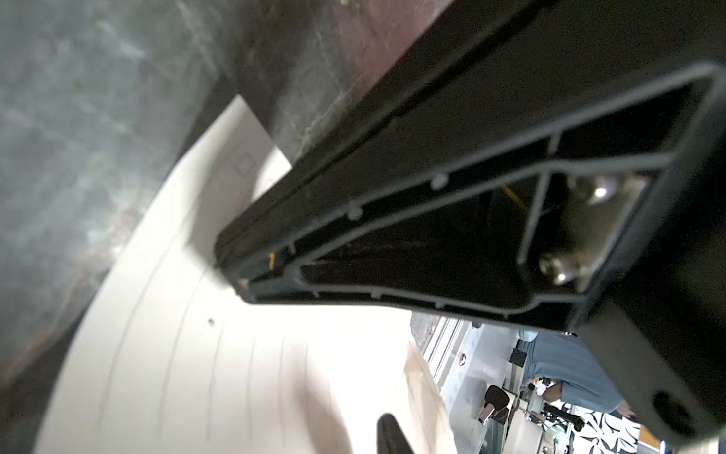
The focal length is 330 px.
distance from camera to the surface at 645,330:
6.7 cm.
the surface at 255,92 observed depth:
7.4 cm.
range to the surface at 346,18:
9.4 cm.
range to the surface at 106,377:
5.7 cm.
